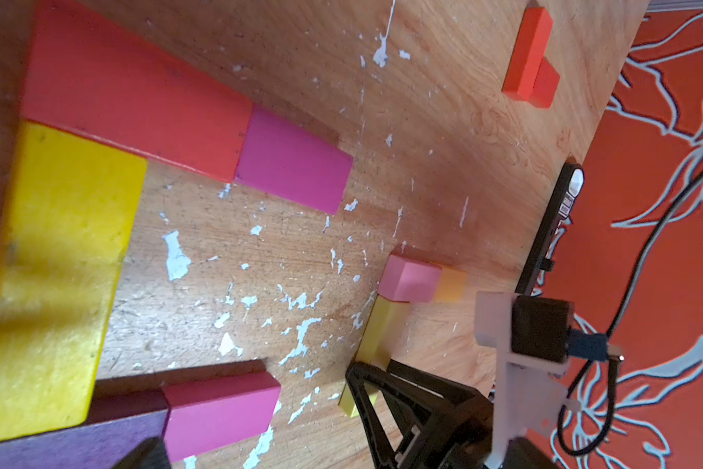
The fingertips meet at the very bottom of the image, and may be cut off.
* **the long yellow block at (x=75, y=186) horizontal side vs hand:** left
* **in-plane offset from the tool axis to the red block at (x=105, y=88) (inches; use signs: + is left and down):** 2.5, -3.3
* **wrist-cam vertical offset from the gripper's centerline to the purple block at (x=289, y=164) (inches; positive means down):** -2.2
* **fingertips to the pink block at (x=221, y=411) (inches):** 3.4
* **Hand cam up/down from the gripper axis for the long yellow block at (x=75, y=186):** up
* **the purple block at (x=289, y=164) sideways distance from gripper (inches; positive means left):** 0.7
* **the long yellow block at (x=75, y=186) z-depth (inches):** 3.8
